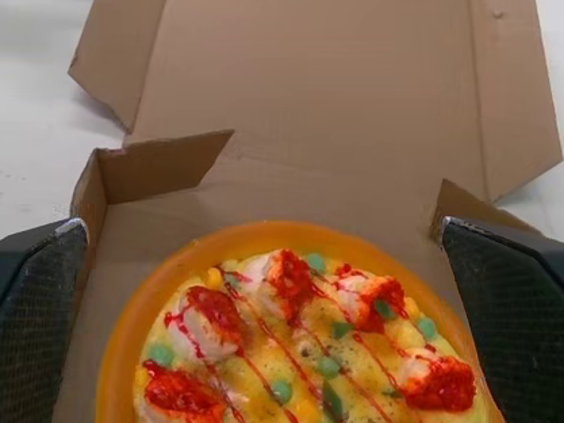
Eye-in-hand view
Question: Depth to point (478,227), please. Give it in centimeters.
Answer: 9.7

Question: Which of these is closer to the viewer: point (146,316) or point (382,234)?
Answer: point (146,316)

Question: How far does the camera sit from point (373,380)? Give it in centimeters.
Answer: 22.6

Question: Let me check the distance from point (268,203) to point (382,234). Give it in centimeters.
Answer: 6.3

